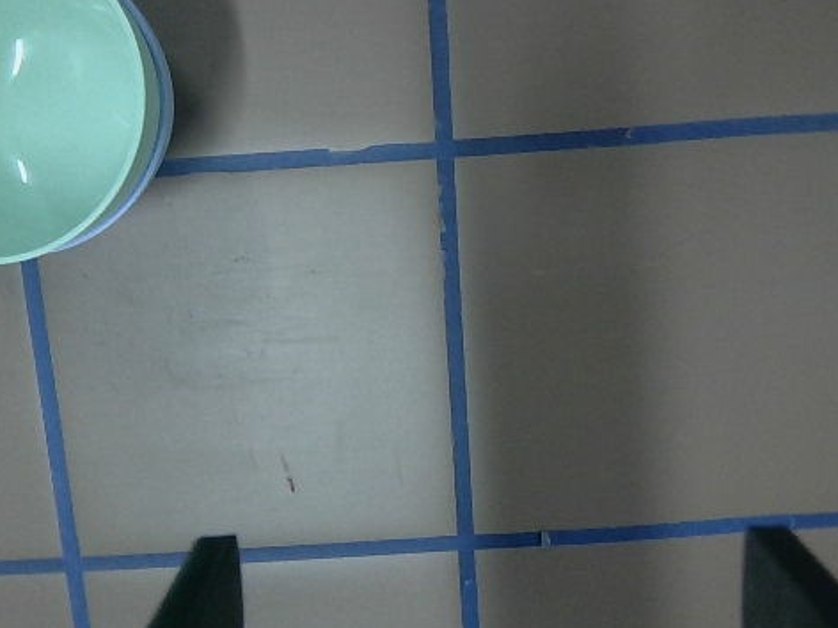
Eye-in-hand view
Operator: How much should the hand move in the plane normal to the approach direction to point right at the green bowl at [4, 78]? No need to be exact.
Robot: Shift it 24 centimeters left and 12 centimeters up.
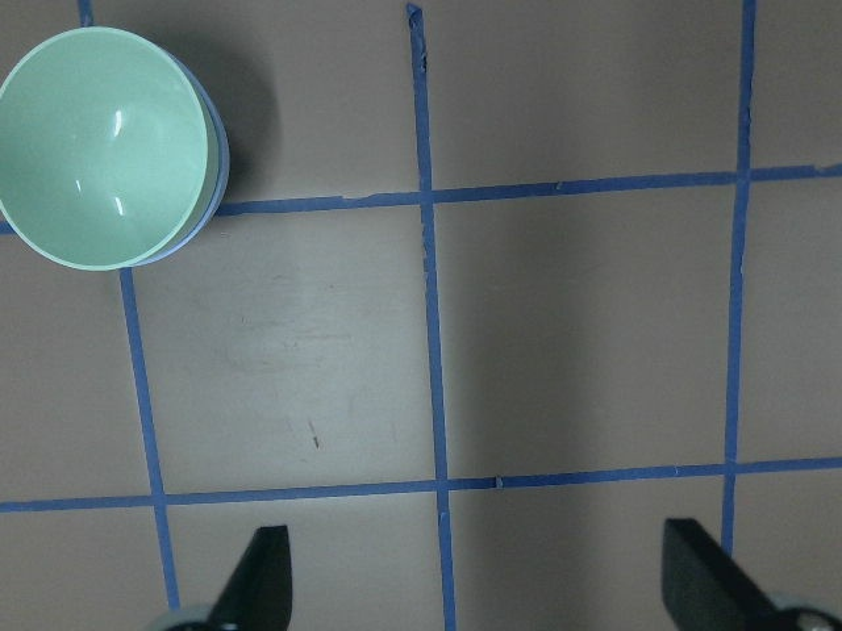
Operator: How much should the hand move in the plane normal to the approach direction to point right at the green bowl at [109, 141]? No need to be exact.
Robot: Shift it 24 centimeters left and 15 centimeters up.
